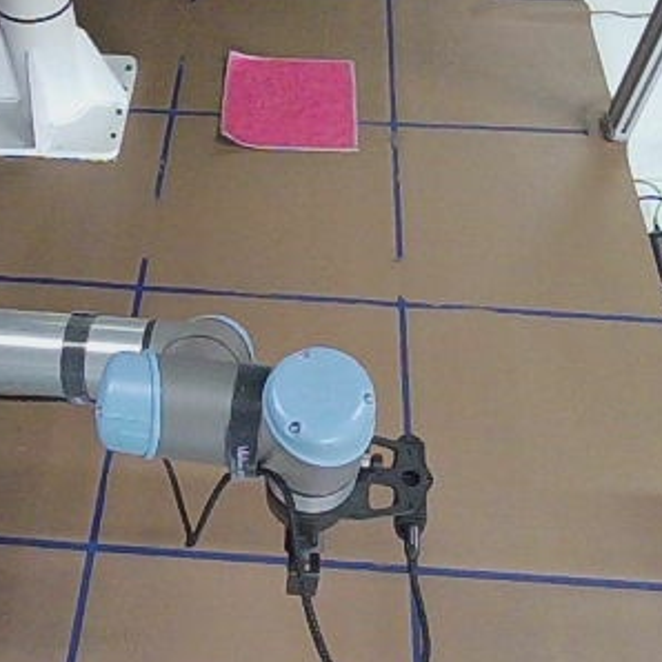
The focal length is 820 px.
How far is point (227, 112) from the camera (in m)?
1.479
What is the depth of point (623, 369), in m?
1.172
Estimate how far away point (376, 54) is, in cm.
157.6
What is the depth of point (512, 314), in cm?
122.8
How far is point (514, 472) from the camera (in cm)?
108.3
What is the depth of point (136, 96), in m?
1.498
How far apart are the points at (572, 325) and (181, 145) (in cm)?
70.9
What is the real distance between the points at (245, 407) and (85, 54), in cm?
99.3
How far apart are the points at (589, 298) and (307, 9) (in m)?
0.827
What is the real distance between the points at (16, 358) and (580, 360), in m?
0.831
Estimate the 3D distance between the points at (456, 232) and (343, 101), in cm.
35.0
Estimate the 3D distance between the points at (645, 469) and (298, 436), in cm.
74.6
